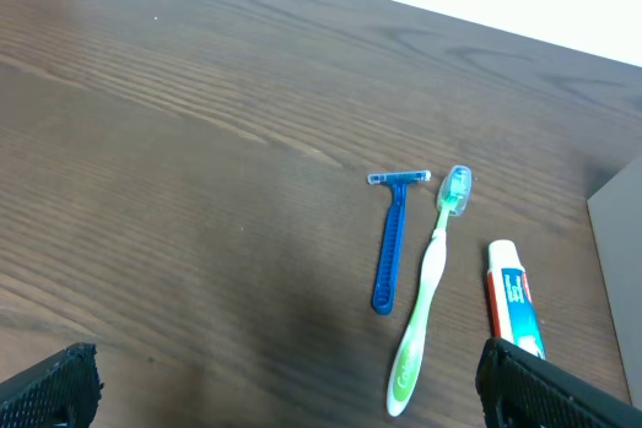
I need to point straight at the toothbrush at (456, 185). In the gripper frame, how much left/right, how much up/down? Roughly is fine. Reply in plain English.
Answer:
The in-plane displacement from the gripper axis to the toothbrush at (456, 185) amounts to 13 cm to the right and 3 cm down.
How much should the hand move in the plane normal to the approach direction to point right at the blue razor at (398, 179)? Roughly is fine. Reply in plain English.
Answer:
To line the gripper up with the blue razor at (398, 179) in its own frame, it should move 9 cm to the right and 3 cm down.
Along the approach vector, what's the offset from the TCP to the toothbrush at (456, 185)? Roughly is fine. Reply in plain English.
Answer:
Estimated 20 cm.
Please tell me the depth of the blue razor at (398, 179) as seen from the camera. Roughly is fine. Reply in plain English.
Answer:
30 cm, roughly.
